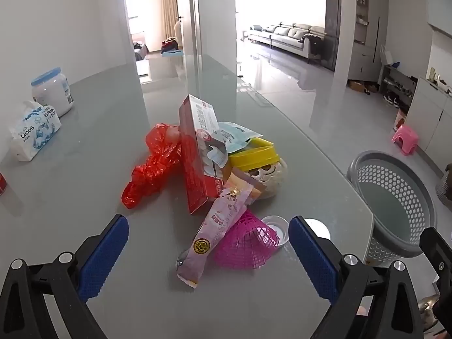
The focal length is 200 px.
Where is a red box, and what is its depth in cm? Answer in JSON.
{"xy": [205, 175], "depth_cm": 21.3}
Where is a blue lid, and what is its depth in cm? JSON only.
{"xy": [54, 72], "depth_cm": 46.5}
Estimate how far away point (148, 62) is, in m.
0.971
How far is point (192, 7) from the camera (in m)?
1.821
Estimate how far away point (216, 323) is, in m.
0.148
